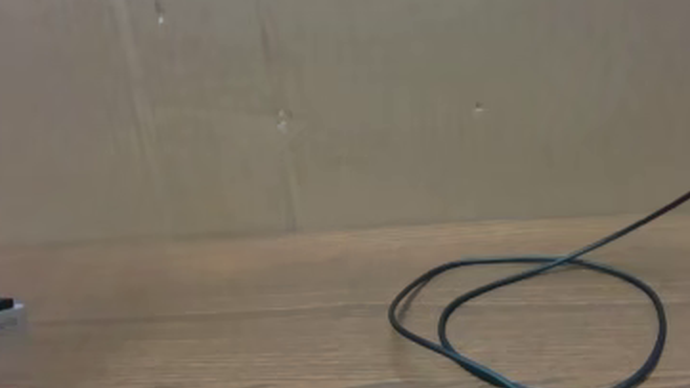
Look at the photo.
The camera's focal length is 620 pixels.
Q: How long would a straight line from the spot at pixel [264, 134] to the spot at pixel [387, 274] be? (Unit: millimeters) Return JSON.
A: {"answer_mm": 195}
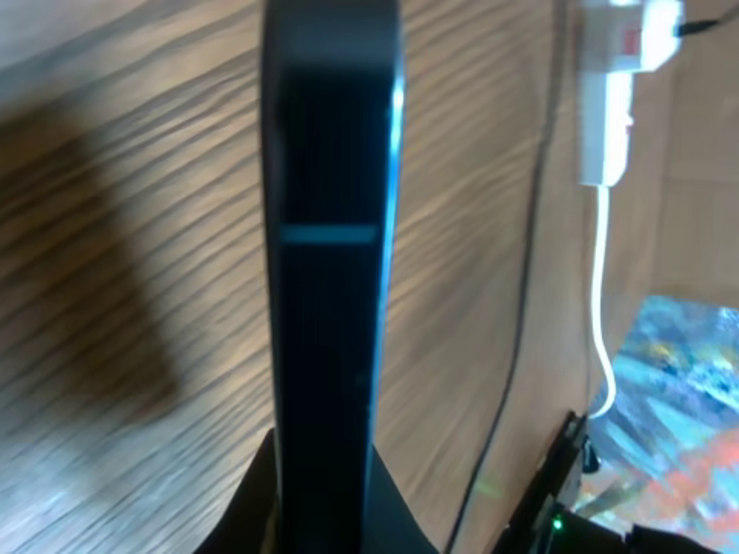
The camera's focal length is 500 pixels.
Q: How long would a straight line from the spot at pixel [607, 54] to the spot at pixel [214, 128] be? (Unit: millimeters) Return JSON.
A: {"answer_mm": 359}
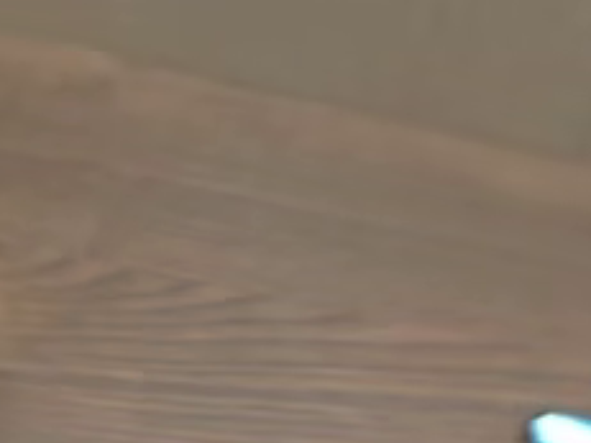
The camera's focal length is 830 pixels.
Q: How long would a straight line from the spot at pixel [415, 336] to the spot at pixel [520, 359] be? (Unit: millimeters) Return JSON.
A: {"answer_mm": 54}
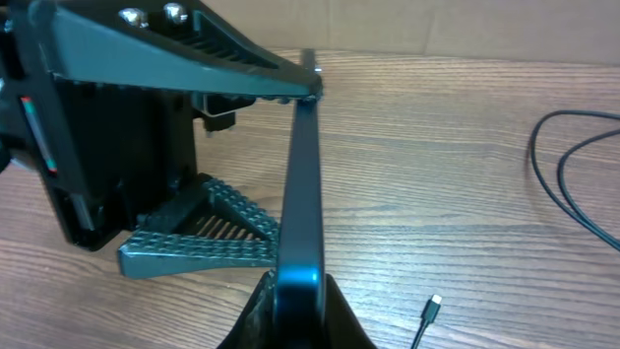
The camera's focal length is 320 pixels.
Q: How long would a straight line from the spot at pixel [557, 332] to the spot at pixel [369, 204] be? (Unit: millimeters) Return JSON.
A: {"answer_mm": 215}
